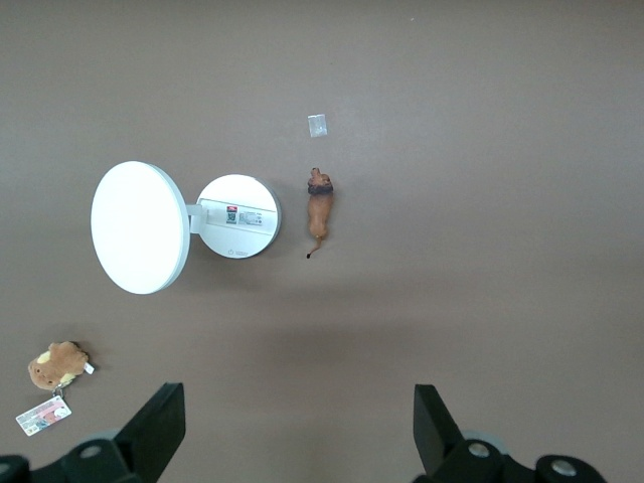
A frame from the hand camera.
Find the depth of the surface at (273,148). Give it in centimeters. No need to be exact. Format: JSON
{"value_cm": 56}

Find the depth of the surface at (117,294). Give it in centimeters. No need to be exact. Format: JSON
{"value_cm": 60}

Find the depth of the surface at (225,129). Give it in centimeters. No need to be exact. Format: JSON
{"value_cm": 56}

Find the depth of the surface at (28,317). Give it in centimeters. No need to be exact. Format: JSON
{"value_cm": 61}

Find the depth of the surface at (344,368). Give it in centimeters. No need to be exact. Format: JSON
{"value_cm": 60}

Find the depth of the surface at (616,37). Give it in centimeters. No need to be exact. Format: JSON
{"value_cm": 53}

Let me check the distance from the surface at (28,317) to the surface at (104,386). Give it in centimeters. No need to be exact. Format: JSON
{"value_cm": 16}

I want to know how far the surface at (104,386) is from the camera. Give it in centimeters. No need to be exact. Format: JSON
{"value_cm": 62}

